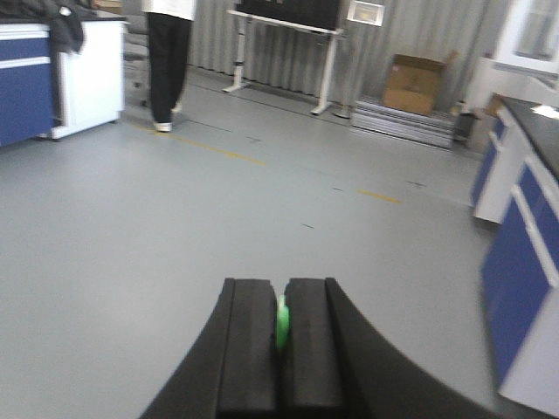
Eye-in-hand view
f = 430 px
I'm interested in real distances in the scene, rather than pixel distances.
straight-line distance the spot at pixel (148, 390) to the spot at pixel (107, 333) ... 0.28 metres
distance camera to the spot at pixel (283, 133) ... 3.74 metres
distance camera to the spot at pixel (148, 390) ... 1.27 metres
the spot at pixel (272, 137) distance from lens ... 3.59 metres
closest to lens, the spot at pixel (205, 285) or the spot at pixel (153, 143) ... the spot at pixel (205, 285)
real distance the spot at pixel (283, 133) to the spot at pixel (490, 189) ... 1.77 metres
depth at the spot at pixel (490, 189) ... 2.54 metres
